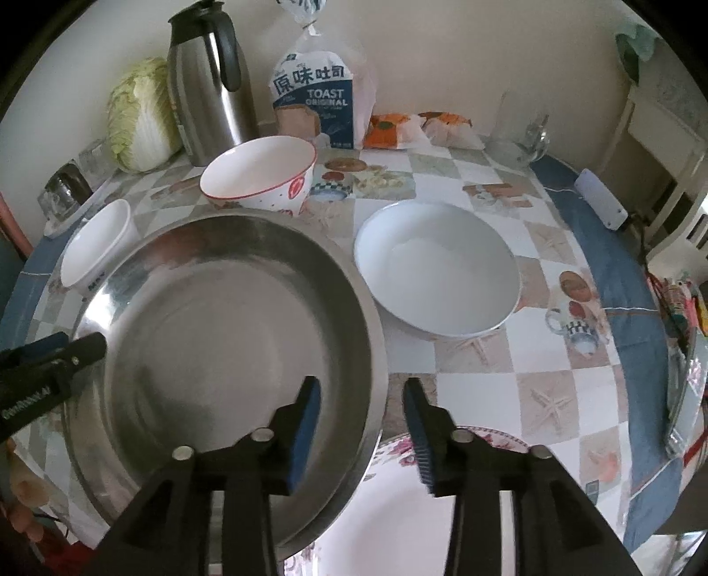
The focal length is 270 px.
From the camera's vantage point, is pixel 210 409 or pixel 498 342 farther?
pixel 498 342

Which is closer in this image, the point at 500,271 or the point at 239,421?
the point at 239,421

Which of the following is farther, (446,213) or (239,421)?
(446,213)

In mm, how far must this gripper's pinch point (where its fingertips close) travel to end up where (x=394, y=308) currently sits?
67

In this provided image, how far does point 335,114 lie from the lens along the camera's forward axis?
11.09 inches

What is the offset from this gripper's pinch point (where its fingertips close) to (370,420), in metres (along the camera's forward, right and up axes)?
(-0.016, 0.004, -0.011)

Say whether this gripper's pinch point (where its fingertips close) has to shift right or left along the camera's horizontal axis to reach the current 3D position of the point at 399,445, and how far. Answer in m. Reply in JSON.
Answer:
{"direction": "right", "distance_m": 0.022}

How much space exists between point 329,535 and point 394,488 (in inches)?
2.00

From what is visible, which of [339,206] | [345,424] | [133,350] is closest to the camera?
[345,424]

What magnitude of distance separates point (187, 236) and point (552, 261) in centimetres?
35.5

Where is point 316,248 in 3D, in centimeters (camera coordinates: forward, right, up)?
(16.1, -2.6, 3.9)

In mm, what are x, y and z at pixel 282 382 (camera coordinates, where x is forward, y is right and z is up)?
(151, -45, -41)

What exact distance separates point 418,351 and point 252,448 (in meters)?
0.145

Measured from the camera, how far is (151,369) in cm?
14.9

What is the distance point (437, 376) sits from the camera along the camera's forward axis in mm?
184

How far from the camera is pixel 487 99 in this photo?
1.106ft

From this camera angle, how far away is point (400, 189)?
0.930 ft

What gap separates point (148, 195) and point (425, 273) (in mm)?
414

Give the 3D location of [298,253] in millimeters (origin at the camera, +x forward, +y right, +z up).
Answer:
(169, -39, 38)

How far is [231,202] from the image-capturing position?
18.6 cm

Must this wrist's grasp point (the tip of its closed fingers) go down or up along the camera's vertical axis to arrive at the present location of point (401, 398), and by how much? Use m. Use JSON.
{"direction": "down", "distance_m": 0.021}

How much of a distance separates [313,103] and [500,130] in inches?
11.54

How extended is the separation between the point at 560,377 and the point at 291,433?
219 mm

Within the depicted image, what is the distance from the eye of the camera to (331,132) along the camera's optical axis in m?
0.308

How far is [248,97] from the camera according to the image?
28.4cm

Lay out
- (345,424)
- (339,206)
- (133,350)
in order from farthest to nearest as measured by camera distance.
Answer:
(339,206)
(133,350)
(345,424)

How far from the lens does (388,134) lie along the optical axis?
31.1 centimetres
